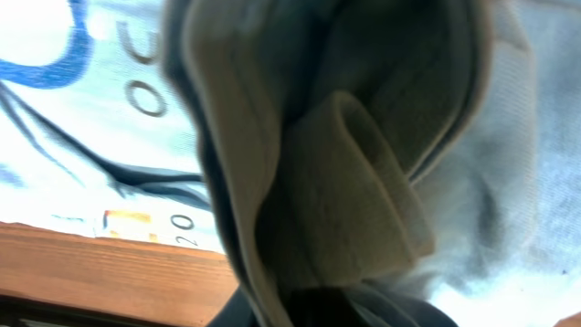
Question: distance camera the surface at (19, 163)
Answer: 15.0 cm.

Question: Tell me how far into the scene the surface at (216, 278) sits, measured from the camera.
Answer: 23.5 cm.

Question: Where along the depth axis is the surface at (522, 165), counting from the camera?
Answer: 12.6 cm.

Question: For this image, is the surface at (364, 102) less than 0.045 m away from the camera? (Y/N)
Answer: N.

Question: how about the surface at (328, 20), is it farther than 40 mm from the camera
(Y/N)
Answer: Y.

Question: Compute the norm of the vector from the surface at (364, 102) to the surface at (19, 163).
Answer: 17.2 cm.

